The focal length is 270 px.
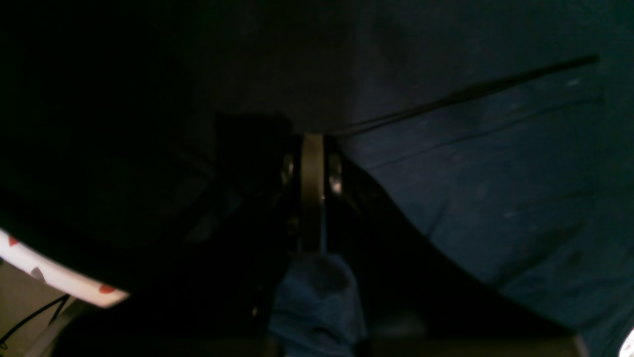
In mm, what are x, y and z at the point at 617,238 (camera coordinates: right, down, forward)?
(185, 37, 163)

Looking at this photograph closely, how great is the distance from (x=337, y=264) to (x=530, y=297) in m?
0.13

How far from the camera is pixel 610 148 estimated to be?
5.69 inches

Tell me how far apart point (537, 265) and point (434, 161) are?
102 millimetres

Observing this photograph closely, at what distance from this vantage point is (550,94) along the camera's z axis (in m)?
0.14

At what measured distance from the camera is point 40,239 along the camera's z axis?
156 mm

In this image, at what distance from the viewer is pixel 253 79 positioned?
0.430 ft

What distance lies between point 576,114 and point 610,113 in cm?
1.8

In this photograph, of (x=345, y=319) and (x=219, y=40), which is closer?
(x=219, y=40)

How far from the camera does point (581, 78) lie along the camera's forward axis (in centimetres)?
13.3

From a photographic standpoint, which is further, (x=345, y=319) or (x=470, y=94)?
(x=345, y=319)

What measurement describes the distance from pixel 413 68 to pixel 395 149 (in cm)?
4.0

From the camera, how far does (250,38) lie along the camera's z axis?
12.5 cm

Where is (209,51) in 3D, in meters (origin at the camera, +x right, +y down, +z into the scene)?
(-0.051, -0.060, 0.127)

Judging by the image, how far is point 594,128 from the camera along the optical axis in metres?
0.14

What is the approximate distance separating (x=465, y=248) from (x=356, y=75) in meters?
0.12

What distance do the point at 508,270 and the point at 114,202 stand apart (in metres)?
0.24

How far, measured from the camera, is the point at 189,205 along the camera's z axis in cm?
15.3

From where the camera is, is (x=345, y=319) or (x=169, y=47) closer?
(x=169, y=47)

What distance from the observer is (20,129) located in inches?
5.43

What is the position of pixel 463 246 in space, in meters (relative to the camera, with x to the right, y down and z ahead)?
(0.089, 0.041, 0.165)
